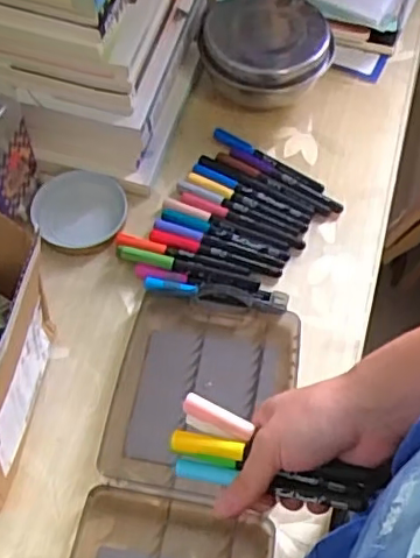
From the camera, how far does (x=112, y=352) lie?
593mm

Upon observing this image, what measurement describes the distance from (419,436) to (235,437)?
13.1cm

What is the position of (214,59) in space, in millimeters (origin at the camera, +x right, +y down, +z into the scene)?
(4, -222, 698)

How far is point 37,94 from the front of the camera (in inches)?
25.77

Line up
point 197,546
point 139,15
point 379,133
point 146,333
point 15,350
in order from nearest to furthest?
point 15,350 → point 197,546 → point 146,333 → point 139,15 → point 379,133

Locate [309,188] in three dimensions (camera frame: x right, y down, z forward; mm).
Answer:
(102, -92, 688)

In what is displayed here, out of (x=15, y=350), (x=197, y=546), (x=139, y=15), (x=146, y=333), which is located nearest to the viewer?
(x=15, y=350)

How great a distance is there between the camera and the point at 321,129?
0.755 metres

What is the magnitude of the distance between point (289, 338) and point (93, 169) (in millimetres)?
279

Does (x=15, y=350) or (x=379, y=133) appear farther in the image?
(x=379, y=133)

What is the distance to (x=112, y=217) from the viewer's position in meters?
0.680

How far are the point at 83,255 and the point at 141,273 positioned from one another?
62 mm

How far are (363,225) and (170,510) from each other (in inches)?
13.46

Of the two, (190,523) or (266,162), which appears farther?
(266,162)

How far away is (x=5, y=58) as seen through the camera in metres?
0.642

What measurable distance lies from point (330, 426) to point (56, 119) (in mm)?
429

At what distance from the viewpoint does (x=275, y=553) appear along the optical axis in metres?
0.511

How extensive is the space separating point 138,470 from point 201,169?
0.317 meters

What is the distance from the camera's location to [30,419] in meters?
0.545

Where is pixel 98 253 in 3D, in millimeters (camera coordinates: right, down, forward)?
(-108, -24, 646)

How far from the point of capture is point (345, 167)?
0.718 metres

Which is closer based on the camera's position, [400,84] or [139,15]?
[139,15]

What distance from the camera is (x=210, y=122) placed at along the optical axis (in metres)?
0.736
